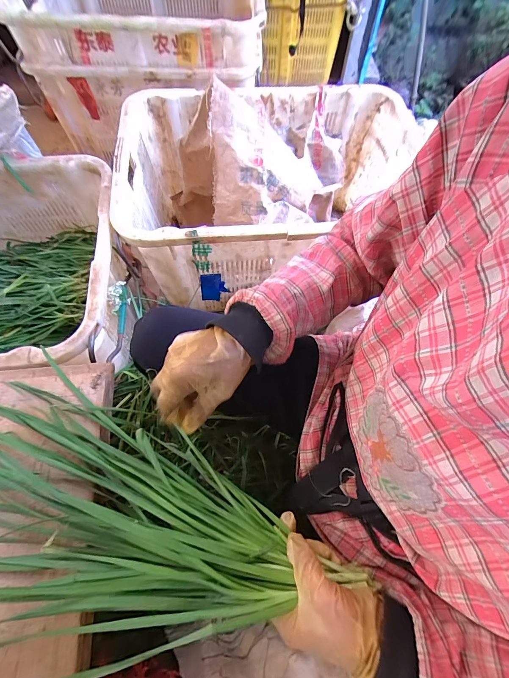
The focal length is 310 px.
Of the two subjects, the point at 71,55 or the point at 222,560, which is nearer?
the point at 222,560

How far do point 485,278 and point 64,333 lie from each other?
0.778m

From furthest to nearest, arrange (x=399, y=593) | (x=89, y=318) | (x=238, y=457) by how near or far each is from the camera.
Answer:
(x=238, y=457) → (x=89, y=318) → (x=399, y=593)

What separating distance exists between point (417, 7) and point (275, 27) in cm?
80.6

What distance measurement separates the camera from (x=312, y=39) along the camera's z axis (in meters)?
1.131

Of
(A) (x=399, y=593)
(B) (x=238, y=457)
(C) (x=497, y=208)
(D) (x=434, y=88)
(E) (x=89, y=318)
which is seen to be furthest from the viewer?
(D) (x=434, y=88)

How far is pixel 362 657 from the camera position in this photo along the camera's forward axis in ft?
0.789

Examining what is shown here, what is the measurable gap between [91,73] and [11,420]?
93.1 cm

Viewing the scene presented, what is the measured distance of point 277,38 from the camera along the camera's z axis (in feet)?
3.643

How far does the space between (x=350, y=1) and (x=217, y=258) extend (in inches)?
44.09

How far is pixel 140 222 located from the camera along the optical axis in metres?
0.712

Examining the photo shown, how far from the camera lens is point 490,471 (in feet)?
0.616

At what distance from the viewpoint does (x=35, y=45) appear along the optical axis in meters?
0.790

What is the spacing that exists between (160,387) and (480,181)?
0.975ft

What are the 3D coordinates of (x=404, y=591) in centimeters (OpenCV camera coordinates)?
(13.4, 22.6, 28.1)

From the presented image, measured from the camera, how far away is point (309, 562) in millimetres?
285

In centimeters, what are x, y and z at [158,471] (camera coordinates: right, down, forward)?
(-10.7, 14.7, 34.9)

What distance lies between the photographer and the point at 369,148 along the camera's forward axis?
88.3 cm

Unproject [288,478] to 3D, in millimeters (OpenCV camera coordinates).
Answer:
(64, 264, 598)

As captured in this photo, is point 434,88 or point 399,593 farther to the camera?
point 434,88

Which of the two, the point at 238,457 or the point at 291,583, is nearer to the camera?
the point at 291,583

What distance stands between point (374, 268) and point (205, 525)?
317 mm

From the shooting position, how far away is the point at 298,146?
809mm
